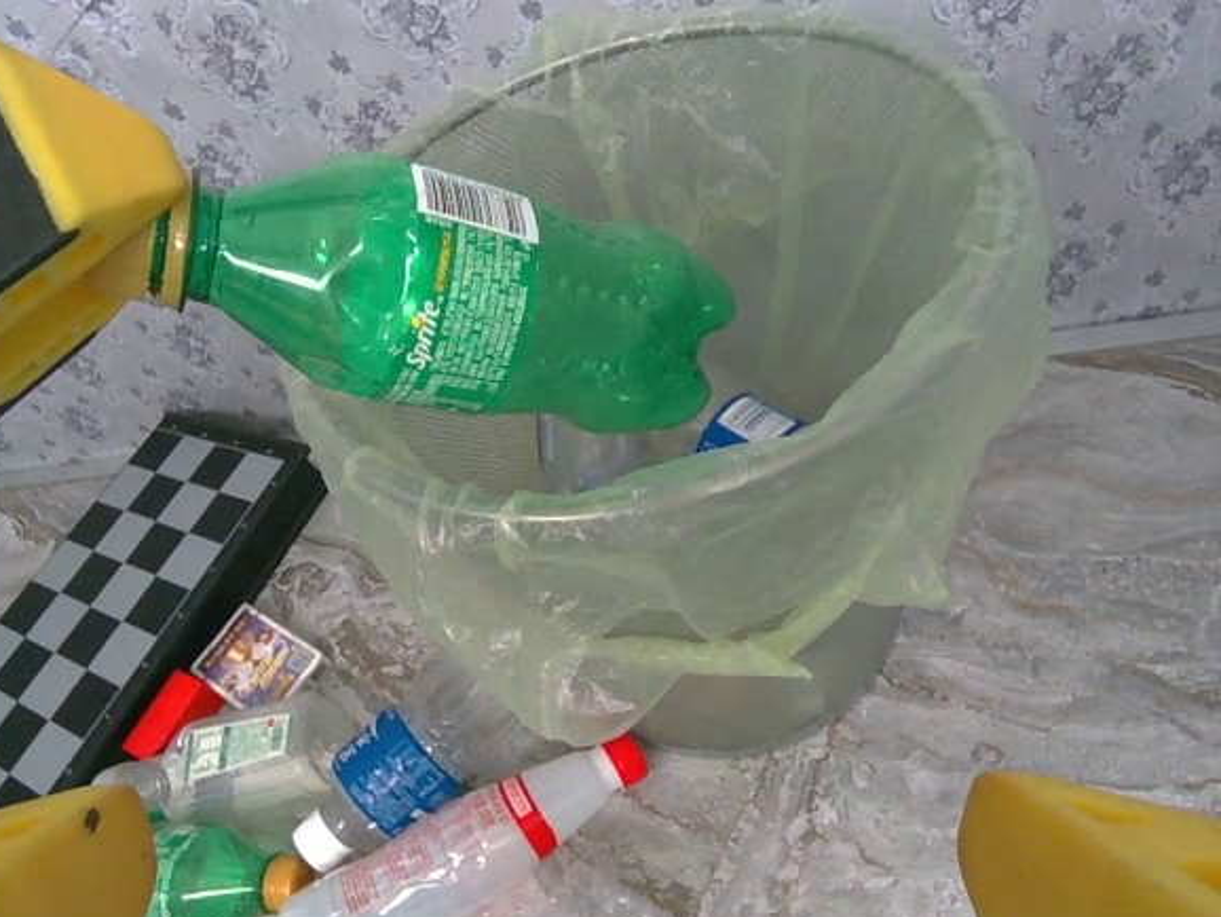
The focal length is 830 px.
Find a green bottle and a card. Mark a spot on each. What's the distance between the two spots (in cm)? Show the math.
Green bottle: at (482, 296), depth ≈ 19.0 cm
Card: at (256, 651), depth ≈ 57.4 cm
Difference in the image plane ≈ 24.0 cm
Depth difference = 57.4 − 19.0 = 38.4 cm
Total distance = √(difference in the image plane² + depth difference²) = √(24.0² + 38.4²) = 45.3 cm
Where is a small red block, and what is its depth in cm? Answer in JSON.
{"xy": [182, 713], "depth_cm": 54.8}
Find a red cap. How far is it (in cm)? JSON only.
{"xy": [626, 759], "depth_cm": 44.4}
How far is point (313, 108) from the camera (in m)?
0.493
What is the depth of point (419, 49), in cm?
45.9
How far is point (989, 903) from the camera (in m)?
0.089
